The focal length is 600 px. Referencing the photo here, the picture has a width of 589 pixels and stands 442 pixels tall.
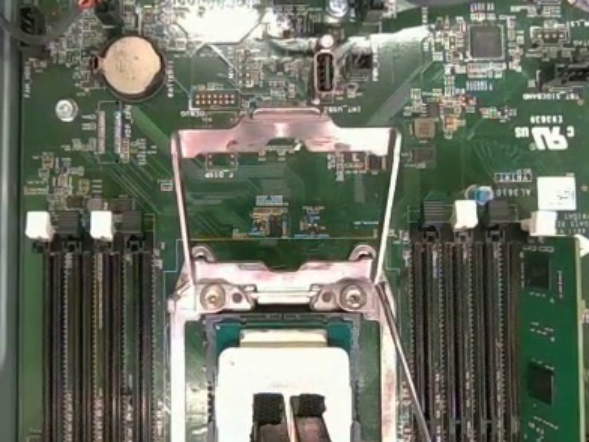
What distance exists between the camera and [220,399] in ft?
0.641

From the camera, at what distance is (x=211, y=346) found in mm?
199

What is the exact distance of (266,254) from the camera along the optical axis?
20.4 centimetres

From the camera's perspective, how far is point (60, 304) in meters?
0.197

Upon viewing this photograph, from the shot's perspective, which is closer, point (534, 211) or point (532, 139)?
point (534, 211)

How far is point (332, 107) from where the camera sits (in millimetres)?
205

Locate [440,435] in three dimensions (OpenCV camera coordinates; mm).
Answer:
(48, 71, 205)

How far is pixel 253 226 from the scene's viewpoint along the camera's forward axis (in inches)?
8.02

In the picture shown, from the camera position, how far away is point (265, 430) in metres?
0.136

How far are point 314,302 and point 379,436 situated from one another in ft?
0.164

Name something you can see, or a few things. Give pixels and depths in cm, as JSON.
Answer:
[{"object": "cpu cover", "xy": [281, 136], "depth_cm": 19.3}, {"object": "green motherboard", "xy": [499, 124], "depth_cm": 20.8}, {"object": "round coin battery", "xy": [132, 65], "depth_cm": 19.6}]

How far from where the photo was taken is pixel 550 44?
0.687 feet

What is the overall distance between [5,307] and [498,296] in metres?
0.164

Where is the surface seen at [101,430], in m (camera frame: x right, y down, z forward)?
(-0.065, 0.070, 0.199)

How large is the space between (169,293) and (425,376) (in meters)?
0.090

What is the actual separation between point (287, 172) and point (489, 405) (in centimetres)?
10.2
